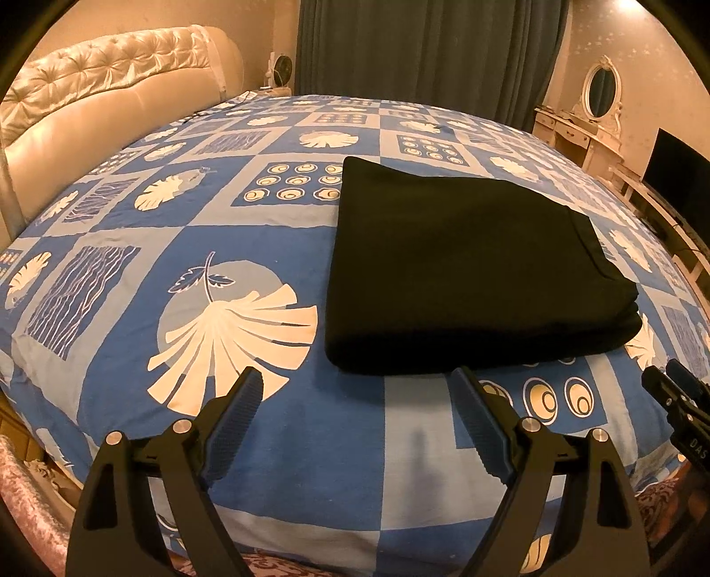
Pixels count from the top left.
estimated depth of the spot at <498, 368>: 6.6 inches.
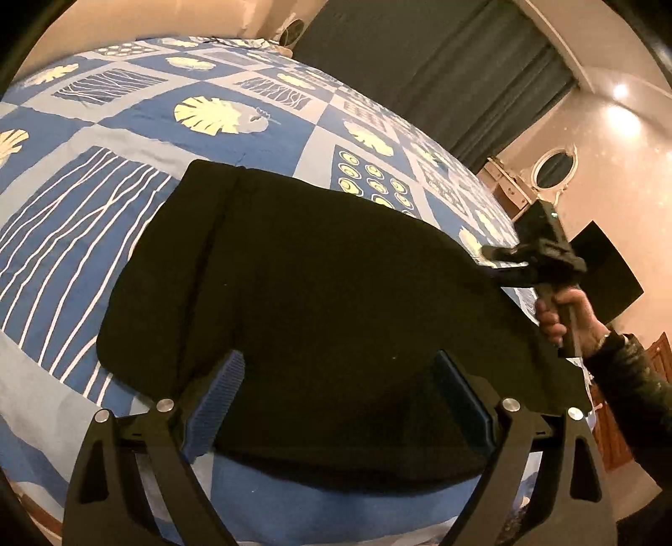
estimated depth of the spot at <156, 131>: 6.8 inches.
